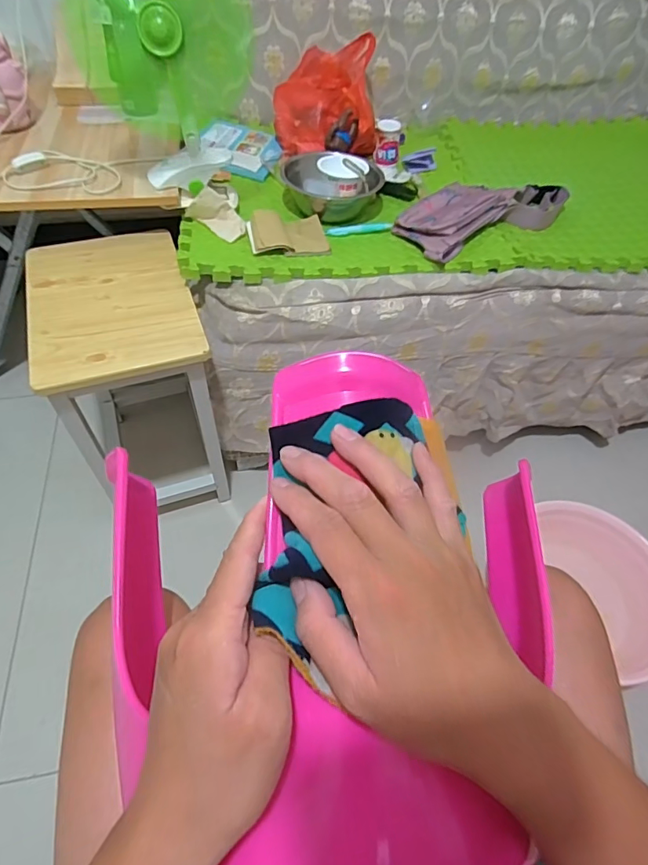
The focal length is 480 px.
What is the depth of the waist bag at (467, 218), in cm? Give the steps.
Edges: (406, 240), (561, 186)
Actual size: about 31.1 cm
Apparent size = sqrt((561 - 406)^2 + (240 - 186)^2) = 164 px
Depth = focal length * actual size / apparent size = 480 * 31.1 / 164 = 91.0 cm
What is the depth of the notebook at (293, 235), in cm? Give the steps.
Edges: (248, 232), (325, 234)
Actual size: about 13.3 cm
Apparent size = sqrt((325 - 248)^2 + (234 - 232)^2) = 77 px
Depth = focal length * actual size / apparent size = 480 * 13.3 / 77 = 82.9 cm
